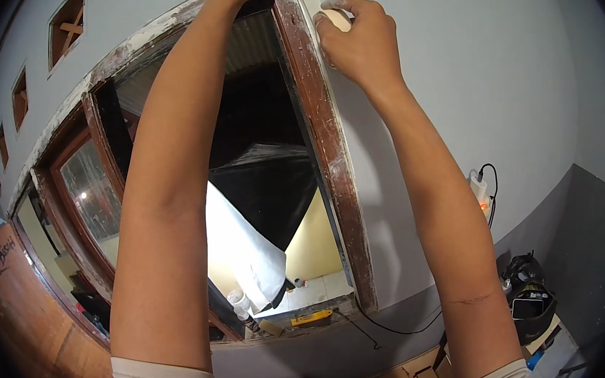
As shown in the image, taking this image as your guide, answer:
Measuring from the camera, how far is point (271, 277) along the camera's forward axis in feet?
2.440

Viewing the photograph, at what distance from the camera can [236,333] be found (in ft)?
1.811

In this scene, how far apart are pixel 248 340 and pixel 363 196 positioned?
584 millimetres

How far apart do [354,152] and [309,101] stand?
0.372 ft

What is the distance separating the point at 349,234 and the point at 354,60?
0.334 metres

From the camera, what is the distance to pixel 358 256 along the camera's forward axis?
0.458m

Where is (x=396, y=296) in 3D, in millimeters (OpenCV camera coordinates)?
(269, 313, 547)

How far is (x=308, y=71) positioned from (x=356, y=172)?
186 millimetres

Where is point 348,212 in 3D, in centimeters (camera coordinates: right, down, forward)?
(8.5, 4.3, 40.9)

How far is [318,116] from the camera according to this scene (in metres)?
0.332

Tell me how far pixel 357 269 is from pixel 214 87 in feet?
1.502

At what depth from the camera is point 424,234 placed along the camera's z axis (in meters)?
0.210

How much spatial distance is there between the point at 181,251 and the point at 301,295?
2.091m

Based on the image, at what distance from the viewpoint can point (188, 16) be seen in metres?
0.237

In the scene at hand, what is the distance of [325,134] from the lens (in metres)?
0.344

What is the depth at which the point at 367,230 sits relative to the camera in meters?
0.431

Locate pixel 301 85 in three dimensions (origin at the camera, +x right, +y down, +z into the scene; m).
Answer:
(-0.002, -0.156, 0.310)

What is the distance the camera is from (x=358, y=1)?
0.539ft
